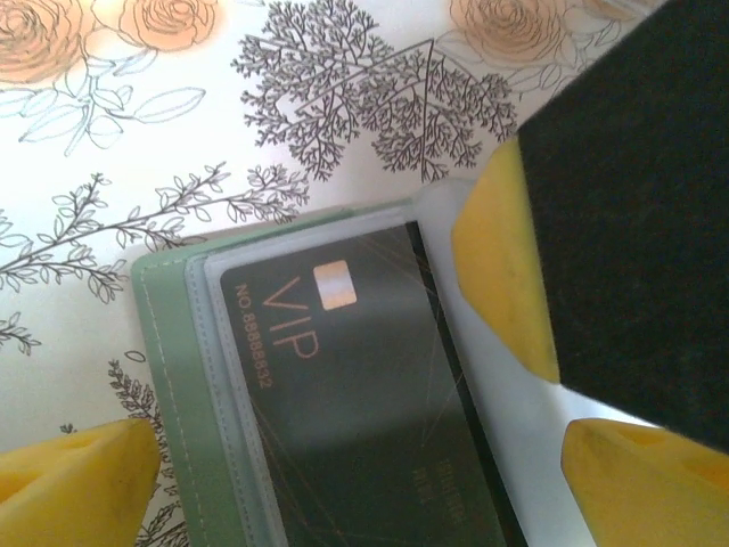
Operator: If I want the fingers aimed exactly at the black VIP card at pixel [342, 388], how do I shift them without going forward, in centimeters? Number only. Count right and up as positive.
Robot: [-0.8, +0.1]
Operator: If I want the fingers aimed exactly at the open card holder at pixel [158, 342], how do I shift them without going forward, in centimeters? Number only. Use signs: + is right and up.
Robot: [-5.4, +0.9]
